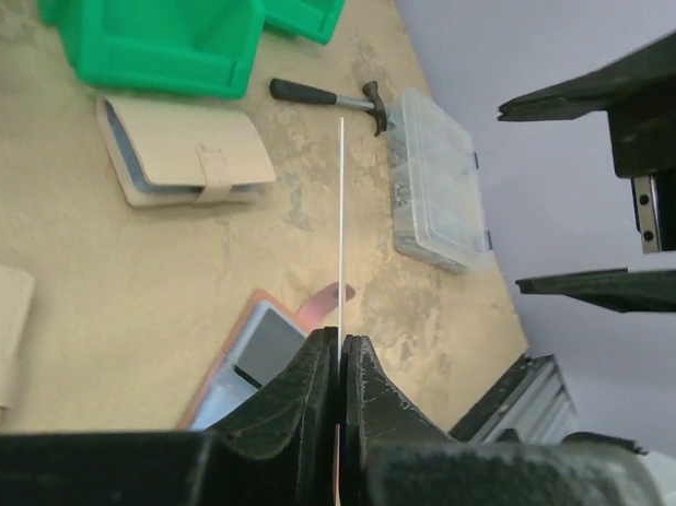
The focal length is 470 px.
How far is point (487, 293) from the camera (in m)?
0.635
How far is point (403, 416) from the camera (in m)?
0.081
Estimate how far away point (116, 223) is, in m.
0.294
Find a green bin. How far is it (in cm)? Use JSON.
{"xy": [175, 65], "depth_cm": 31.3}
